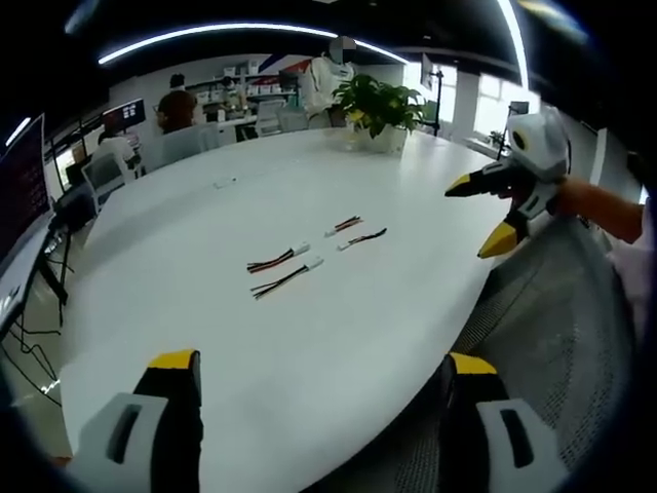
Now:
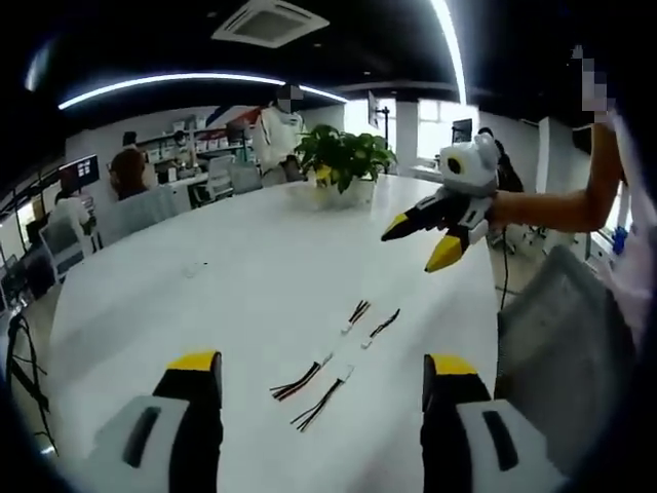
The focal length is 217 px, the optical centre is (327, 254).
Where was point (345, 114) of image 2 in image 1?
[405, 75]
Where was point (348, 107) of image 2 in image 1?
[408, 69]
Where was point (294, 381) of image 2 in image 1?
[267, 260]
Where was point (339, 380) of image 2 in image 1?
[305, 266]
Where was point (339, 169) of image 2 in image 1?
[371, 115]
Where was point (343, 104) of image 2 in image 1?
[402, 64]
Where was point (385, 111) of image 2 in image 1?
[439, 75]
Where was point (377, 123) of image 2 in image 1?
[430, 86]
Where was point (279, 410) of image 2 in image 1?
[247, 279]
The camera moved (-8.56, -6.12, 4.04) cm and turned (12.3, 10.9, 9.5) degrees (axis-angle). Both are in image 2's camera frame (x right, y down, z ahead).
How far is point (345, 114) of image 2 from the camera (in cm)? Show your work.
Same point in image 1: (405, 75)
Lens distortion: too large to triangulate
Estimated depth ≈ 491.6 cm
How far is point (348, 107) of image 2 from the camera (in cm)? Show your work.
Same point in image 1: (408, 69)
Lens distortion: too large to triangulate
Estimated depth ≈ 478.0 cm
